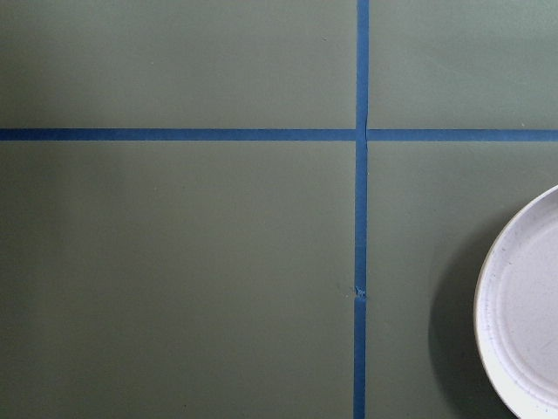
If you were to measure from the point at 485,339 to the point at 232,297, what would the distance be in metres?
0.211

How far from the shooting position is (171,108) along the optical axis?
342 mm

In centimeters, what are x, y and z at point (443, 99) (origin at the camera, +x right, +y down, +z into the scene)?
(13.8, -9.5, 34.2)

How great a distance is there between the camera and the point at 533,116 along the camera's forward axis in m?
0.343

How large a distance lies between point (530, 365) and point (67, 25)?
0.485 m

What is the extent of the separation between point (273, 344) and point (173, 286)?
9.9 cm

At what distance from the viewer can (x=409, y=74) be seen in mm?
341

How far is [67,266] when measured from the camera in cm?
34.7

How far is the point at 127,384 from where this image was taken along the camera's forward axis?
0.350 meters

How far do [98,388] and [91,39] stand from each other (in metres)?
0.298

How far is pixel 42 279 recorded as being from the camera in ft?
1.138

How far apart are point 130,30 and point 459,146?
0.964ft

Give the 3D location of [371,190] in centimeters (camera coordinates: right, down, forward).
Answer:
(7.9, -1.8, 34.5)

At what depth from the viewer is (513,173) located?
346mm

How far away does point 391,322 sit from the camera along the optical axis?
349 mm

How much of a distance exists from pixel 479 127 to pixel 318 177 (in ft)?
0.467

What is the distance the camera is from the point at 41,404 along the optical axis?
35.1 centimetres

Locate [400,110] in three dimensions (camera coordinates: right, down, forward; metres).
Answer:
(0.102, -0.086, 0.343)
